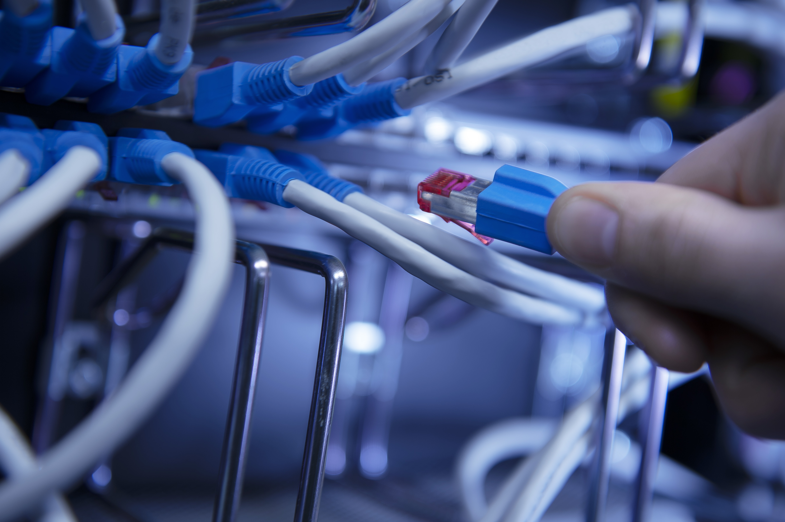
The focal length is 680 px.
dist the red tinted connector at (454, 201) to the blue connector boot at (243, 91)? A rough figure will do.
Approximately 6 cm.

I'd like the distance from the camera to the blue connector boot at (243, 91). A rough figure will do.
About 17 cm from the camera.

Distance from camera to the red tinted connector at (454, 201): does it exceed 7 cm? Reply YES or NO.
YES

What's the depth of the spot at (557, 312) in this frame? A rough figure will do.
It's about 18 cm away.

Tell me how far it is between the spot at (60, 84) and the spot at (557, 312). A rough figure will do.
About 14 cm.

